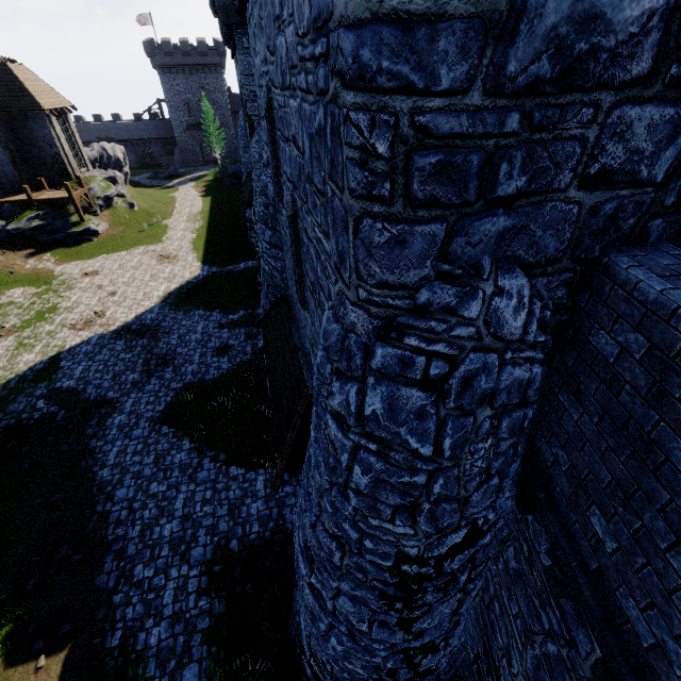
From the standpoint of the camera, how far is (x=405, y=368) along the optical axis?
293cm

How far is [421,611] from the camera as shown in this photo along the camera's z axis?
15.4 feet

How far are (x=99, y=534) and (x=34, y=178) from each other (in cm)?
3624

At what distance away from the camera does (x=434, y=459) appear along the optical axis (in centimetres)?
305

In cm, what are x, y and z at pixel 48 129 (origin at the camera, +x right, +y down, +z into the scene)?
(-2588, -1872, 3017)

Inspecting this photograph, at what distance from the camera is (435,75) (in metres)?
1.89

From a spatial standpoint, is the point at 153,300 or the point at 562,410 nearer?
the point at 562,410

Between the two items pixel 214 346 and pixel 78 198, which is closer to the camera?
pixel 214 346

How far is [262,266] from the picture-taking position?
37.2 feet

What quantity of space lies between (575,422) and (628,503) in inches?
31.2

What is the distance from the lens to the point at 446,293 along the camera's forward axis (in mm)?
2686

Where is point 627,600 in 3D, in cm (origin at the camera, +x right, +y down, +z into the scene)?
(228, 207, 271)

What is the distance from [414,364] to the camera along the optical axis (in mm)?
2879

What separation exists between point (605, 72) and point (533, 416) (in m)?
3.28

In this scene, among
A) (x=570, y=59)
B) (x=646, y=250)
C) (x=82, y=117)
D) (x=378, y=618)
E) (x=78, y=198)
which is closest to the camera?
(x=570, y=59)

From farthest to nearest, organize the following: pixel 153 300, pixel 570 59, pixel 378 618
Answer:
pixel 153 300 → pixel 378 618 → pixel 570 59

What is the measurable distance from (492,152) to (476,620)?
9057mm

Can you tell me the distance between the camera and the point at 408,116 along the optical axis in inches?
79.7

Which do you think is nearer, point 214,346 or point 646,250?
point 646,250

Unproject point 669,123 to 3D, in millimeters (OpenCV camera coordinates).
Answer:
(2358, -1550, 2438)

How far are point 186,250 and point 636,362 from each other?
3181 centimetres

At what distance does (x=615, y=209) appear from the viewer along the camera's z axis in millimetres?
2758

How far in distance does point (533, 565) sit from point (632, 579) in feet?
9.18
